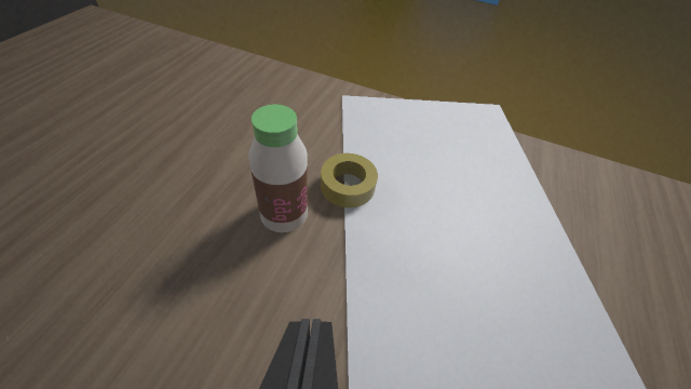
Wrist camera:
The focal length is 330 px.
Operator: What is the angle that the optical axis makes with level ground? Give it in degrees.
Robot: 51
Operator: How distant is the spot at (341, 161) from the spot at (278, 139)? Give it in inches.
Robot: 4.5
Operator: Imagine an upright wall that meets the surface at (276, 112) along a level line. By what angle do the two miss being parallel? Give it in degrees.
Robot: 90
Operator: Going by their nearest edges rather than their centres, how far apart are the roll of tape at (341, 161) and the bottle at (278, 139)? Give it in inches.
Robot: 0.8
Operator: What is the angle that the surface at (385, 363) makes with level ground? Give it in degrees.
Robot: 0
